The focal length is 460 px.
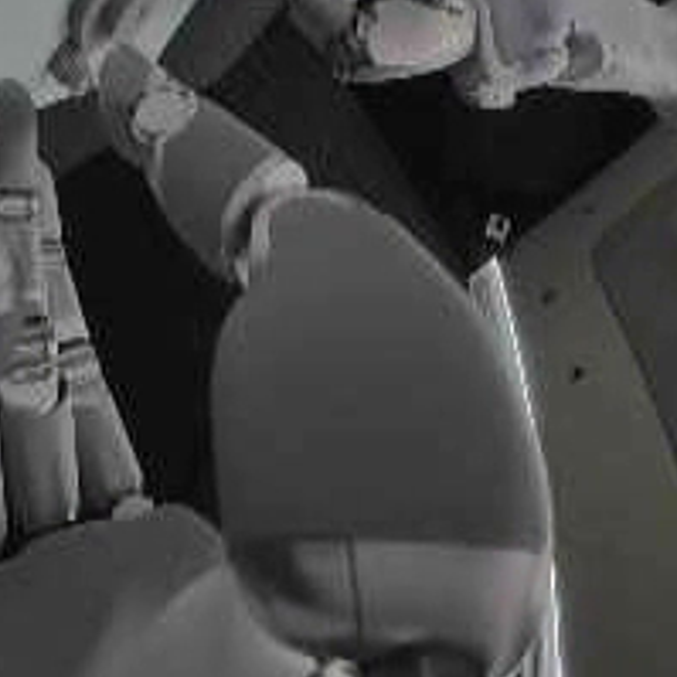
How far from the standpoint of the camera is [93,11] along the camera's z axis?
6.44 inches

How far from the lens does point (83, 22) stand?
0.540 feet

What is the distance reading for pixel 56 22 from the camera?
0.161 m

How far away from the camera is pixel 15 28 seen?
0.136 metres

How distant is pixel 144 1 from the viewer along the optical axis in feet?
0.611

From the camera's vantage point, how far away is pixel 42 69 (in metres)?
0.182
